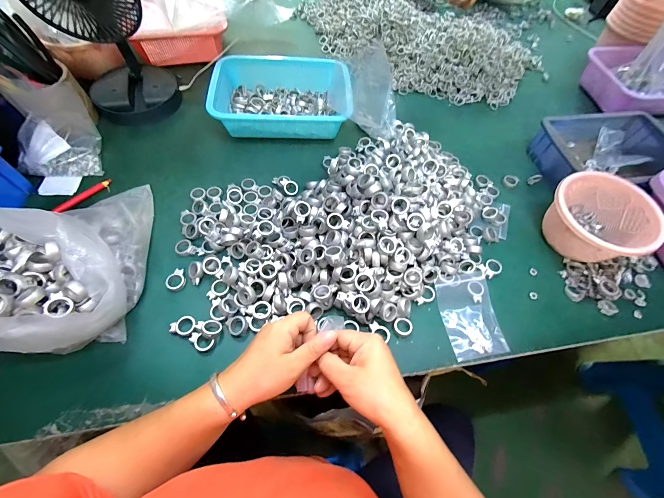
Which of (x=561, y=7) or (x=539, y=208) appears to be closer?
(x=539, y=208)

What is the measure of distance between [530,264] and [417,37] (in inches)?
23.20

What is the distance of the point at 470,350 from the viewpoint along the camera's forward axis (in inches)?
16.15

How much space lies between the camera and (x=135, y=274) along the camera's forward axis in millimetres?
418

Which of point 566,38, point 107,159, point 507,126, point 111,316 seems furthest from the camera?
point 566,38

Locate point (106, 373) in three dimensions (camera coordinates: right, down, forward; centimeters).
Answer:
(-29.4, 16.1, 37.8)

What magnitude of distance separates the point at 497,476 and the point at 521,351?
0.88 metres

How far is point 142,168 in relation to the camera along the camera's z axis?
52.5 cm

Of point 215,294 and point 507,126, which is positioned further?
point 507,126

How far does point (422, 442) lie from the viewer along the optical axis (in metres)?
0.26

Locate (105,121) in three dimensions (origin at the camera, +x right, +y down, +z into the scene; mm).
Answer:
(-435, -245, 559)

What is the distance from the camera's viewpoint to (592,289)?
1.497 feet

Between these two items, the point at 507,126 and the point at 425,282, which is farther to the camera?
the point at 507,126

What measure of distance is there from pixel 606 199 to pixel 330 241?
0.48m

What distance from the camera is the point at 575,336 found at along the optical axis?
0.43m

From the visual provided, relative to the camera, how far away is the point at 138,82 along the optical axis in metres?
0.61

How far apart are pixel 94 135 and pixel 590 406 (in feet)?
5.11

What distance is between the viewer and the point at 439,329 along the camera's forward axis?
16.74 inches

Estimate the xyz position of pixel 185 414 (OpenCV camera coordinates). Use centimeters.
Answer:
(-13.5, 15.3, 26.8)

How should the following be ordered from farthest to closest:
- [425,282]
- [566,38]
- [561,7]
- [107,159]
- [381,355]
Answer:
[561,7] > [566,38] > [107,159] > [425,282] > [381,355]

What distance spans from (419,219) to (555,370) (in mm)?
1009

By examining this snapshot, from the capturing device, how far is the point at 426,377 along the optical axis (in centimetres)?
55.3

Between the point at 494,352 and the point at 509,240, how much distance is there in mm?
209
